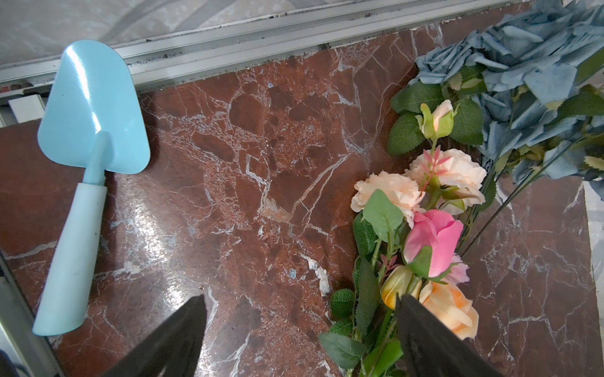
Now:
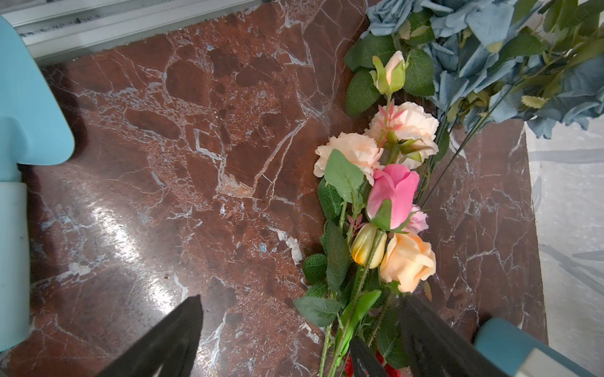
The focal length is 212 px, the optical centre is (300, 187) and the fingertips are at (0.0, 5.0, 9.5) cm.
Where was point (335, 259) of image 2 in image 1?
[365, 298]
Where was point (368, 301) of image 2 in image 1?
[396, 350]
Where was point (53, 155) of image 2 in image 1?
[131, 165]
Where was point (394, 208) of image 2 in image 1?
[434, 256]
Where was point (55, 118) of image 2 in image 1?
[139, 135]
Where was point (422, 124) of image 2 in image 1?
[469, 173]
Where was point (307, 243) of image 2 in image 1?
[336, 276]
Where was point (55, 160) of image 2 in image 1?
[132, 169]
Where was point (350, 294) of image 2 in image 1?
[376, 339]
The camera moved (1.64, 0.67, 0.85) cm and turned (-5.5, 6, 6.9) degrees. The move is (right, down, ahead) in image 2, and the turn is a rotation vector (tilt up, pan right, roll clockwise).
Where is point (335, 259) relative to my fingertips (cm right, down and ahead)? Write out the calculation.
Match in image 1: (365, 298)
Lens distortion: small
Without the rotation = (365, 298) rotated by (5.5, -6, -6.9) degrees = (350, 264)
Disparity in x = 350 - 335 = 15 px
Pixels from centre = 350 - 300 = 50 px
Depth = (focal length * move right - pixels from centre * move ahead) / disparity = (212 * 1.64 - 50 * 0.85) / 15 = (347.68 - 42.5) / 15 = 305.18 / 15 = 20.3 cm
Right of the camera: about 3.4 cm
Down from the camera: about 6.5 cm
Offset = (right, down, depth) - fingertips = (3.4, 6.5, 20.3) - (0.0, 5.0, 9.5) = (3.4, 1.5, 10.8) cm
If I closed now, would that point be between the fingertips? no
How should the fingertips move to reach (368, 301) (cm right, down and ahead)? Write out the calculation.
Match in image 1: (396, 350)
Lens distortion: small
Without the rotation = (396, 350) rotated by (5.5, -6, -6.9) degrees = (381, 304)
Disparity in x = 381 - 368 = 13 px
Pixels from centre = 381 - 300 = 81 px
Depth = (focal length * move right - pixels from centre * move ahead) / disparity = (212 * 1.64 - 81 * 0.85) / 13 = (347.68 - 68.85) / 13 = 278.83 / 13 = 21.4 cm
Right of the camera: about 6.9 cm
Down from the camera: about 10.8 cm
Offset = (right, down, depth) - fingertips = (6.9, 10.8, 21.4) - (0.0, 5.0, 9.5) = (6.9, 5.8, 11.9) cm
If I closed now, would that point be between the fingertips? no
